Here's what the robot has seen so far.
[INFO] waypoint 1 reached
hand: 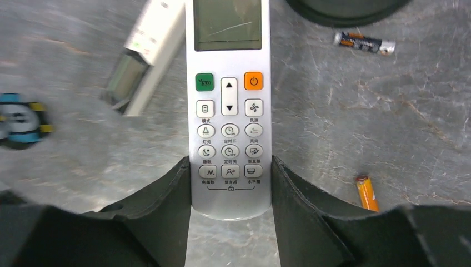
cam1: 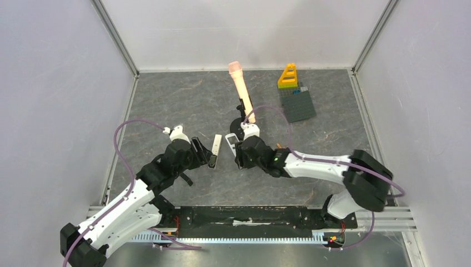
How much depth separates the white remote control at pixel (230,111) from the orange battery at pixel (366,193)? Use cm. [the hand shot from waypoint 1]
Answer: ~5.2 cm.
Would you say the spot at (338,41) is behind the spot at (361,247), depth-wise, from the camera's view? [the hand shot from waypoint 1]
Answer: Yep.
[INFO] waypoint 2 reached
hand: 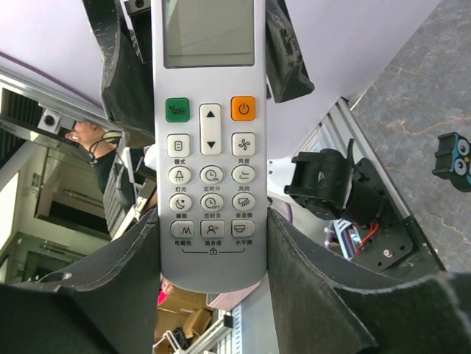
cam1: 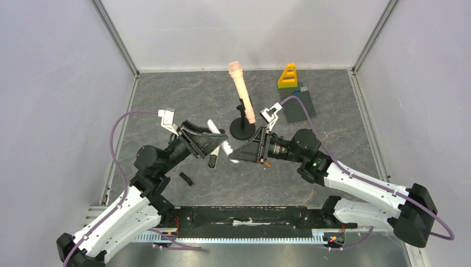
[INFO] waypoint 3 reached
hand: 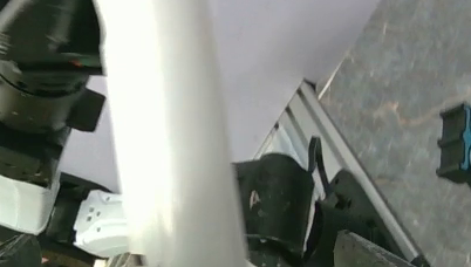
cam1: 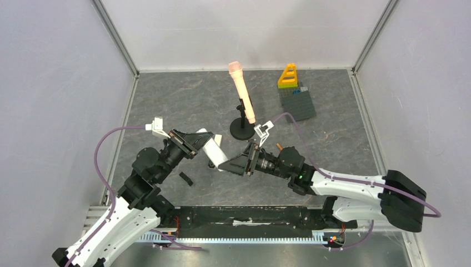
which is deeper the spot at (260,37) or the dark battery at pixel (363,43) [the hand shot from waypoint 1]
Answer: The dark battery at pixel (363,43).
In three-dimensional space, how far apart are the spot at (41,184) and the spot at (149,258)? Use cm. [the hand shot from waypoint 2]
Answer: ~531.8 cm.
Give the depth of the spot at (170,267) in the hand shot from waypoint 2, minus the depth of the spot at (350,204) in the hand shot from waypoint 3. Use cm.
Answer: -36.6 cm.
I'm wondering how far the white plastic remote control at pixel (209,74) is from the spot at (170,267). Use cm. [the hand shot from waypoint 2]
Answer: ~8.1 cm.
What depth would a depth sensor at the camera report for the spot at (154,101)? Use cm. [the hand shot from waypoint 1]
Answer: ~22.6 cm.
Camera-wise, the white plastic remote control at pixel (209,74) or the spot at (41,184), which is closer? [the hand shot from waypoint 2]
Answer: The white plastic remote control at pixel (209,74).
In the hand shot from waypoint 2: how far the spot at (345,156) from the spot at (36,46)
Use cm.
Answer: ~67.4 cm.
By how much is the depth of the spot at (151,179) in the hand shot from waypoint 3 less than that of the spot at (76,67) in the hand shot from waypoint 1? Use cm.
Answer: 13.3 cm.
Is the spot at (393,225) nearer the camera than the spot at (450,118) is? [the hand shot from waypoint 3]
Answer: Nope.
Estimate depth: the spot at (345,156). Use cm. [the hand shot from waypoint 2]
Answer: ~63.1 cm.
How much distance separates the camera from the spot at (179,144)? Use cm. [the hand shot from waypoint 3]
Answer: ~10.9 cm.
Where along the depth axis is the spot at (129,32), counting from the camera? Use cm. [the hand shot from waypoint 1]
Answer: ~22.7 cm.
